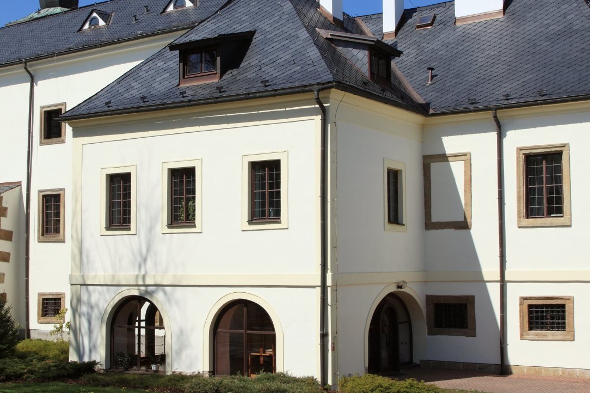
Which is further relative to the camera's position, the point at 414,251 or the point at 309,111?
the point at 414,251

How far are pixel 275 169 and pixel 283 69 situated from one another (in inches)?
91.7

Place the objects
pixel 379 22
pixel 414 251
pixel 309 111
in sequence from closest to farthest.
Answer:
pixel 309 111 → pixel 414 251 → pixel 379 22

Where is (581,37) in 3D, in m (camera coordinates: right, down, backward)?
(7.45, -4.15, -22.66)

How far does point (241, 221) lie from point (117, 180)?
3.95m

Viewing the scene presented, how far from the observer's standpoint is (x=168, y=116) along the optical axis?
20554 millimetres

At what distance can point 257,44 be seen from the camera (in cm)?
2105

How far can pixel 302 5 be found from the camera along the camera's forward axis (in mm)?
23095

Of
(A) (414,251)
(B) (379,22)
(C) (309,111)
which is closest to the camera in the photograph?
(C) (309,111)

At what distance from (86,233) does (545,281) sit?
11.2m

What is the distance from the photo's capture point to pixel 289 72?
19.5 m

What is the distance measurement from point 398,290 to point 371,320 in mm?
1386

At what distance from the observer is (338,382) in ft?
58.8

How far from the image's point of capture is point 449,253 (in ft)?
73.5

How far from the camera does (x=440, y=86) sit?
76.4ft

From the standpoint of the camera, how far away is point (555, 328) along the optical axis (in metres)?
21.0

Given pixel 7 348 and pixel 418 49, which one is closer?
pixel 7 348

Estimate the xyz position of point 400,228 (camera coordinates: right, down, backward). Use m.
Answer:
(2.58, 0.77, -21.53)

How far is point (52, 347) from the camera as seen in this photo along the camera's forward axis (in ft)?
79.3

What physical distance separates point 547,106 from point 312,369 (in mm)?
8553

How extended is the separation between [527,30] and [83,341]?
1432 cm

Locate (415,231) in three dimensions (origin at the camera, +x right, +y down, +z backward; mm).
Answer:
(3045, 880, -22335)

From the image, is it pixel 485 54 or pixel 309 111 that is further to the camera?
pixel 485 54
